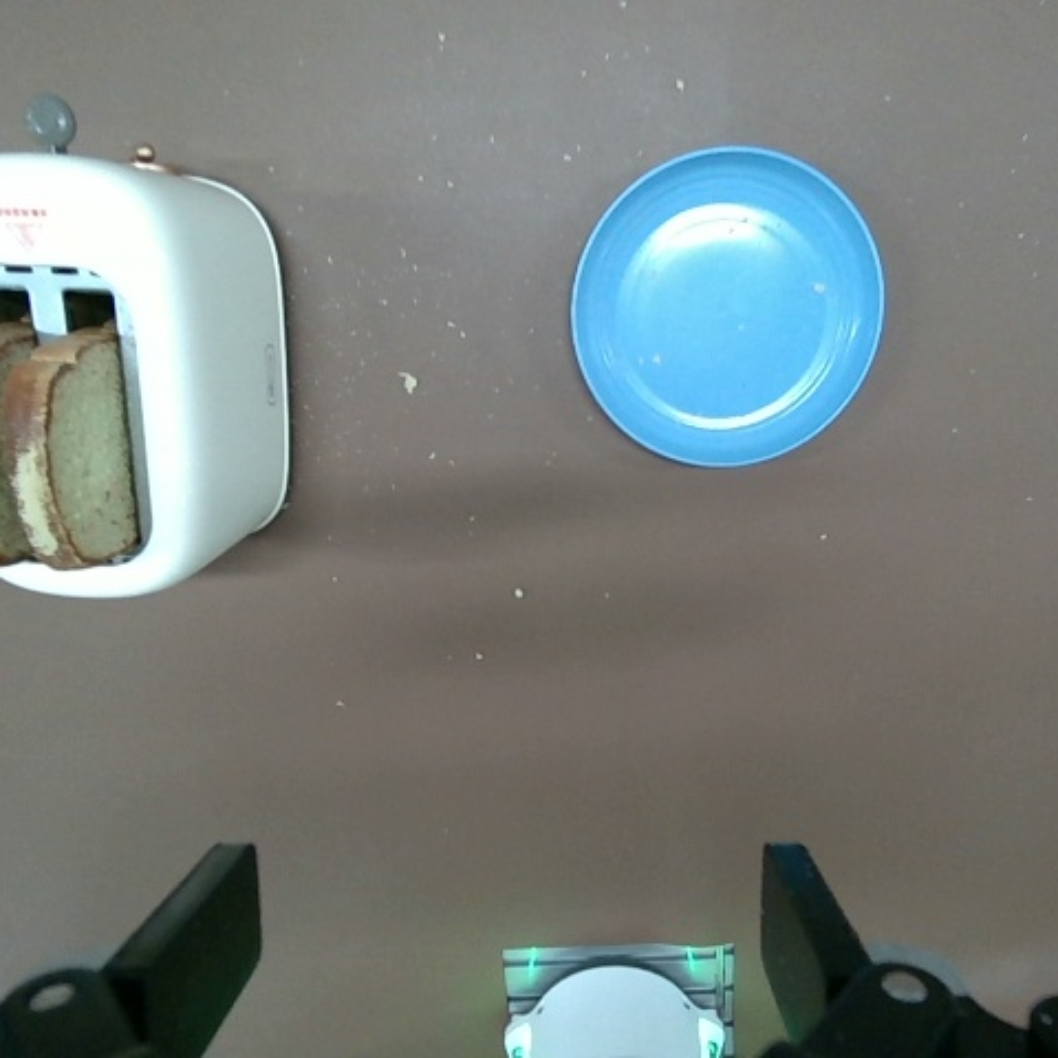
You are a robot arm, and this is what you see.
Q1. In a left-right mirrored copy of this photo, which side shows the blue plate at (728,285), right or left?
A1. left

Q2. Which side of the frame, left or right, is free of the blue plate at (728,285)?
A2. left

